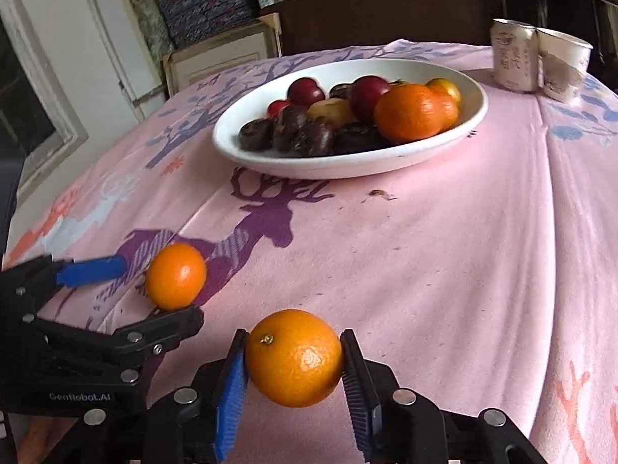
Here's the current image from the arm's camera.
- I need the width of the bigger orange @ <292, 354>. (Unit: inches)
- 1.3 in.
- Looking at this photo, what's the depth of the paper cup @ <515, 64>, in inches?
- 9.4 in.
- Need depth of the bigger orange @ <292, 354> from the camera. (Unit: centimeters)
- 9.7 cm.
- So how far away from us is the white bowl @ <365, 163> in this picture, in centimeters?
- 17.5 cm.
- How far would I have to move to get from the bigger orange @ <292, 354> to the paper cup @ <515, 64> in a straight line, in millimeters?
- 394 mm.
